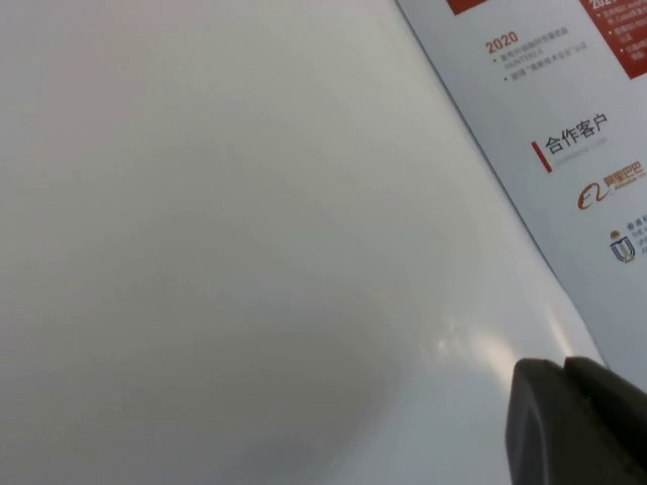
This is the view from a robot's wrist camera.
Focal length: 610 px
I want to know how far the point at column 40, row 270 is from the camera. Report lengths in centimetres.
18.6cm
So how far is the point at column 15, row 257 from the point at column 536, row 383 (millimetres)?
155mm
